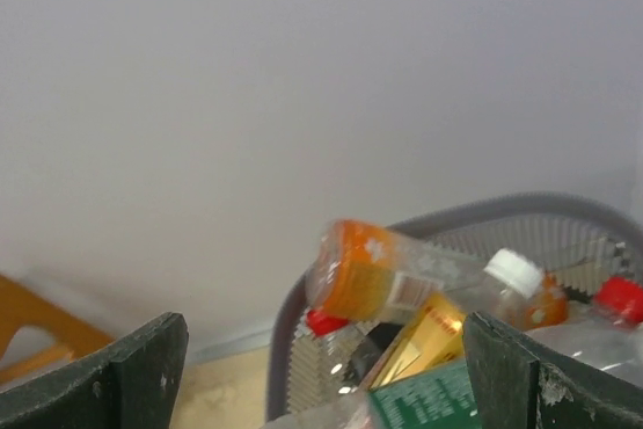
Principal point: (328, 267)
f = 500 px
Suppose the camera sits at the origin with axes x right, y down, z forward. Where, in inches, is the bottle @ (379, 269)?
(1.2, 0.0, 12.0)
